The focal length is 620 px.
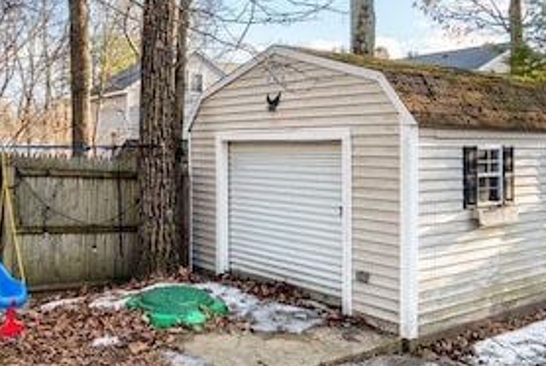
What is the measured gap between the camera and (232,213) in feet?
25.3

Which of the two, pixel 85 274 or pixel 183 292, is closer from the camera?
pixel 183 292

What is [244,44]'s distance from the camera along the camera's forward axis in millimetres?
4304

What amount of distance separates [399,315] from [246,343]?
142cm

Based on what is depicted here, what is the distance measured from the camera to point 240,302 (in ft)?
21.6

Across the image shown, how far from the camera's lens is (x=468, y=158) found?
611 cm

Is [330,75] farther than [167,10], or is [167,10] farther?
[330,75]

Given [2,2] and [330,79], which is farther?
[2,2]

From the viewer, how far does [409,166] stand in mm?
5548

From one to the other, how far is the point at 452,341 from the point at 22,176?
16.2 feet

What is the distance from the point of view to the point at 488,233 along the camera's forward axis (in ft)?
21.0

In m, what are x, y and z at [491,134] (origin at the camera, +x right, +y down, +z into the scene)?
(2.21, -0.50, 6.39)

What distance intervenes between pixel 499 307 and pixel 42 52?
11.9 m

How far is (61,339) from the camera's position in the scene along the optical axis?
5.15m

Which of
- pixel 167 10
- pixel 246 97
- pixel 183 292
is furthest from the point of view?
pixel 246 97

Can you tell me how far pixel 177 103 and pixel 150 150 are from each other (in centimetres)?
131

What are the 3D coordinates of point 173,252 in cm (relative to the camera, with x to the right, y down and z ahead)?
(-126, 87, 768)

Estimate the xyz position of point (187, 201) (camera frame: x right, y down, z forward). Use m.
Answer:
(-1.17, 0.25, 8.27)

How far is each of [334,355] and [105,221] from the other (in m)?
3.69

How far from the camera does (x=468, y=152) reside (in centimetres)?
611

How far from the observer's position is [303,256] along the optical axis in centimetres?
685

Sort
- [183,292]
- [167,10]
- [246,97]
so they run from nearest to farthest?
[167,10] < [183,292] < [246,97]

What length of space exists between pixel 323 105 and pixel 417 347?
2510mm
